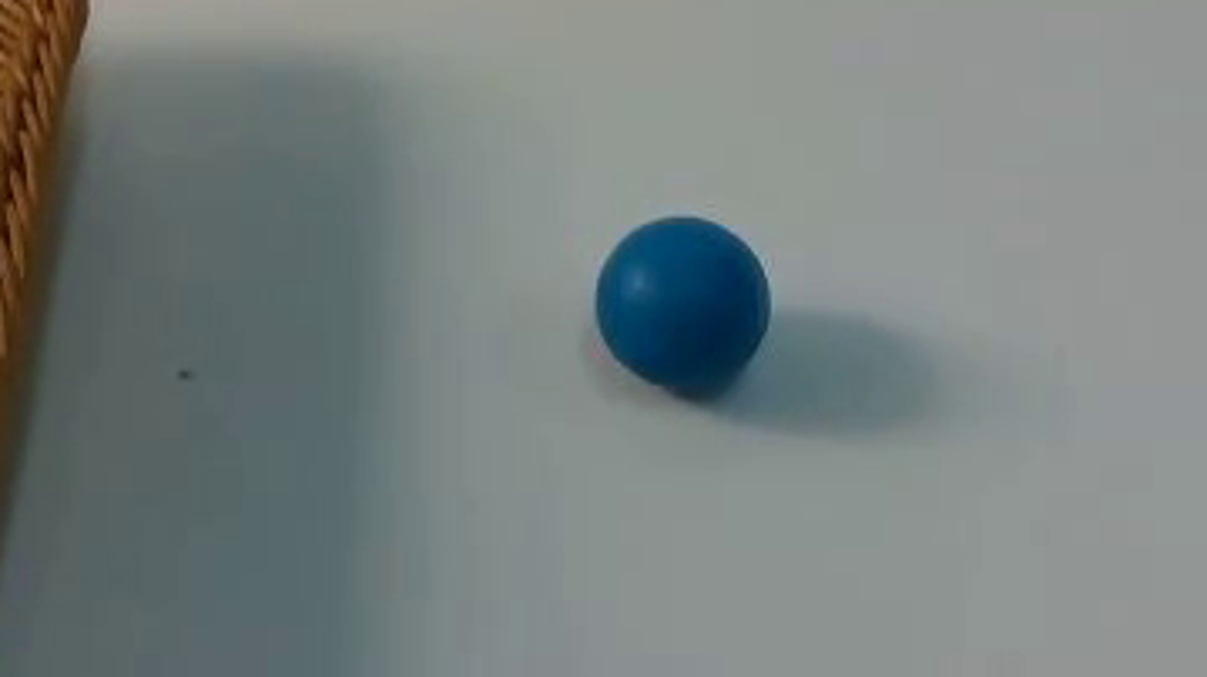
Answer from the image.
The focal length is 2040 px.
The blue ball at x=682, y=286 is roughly 0.042 m across.
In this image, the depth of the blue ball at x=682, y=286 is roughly 0.500 m.
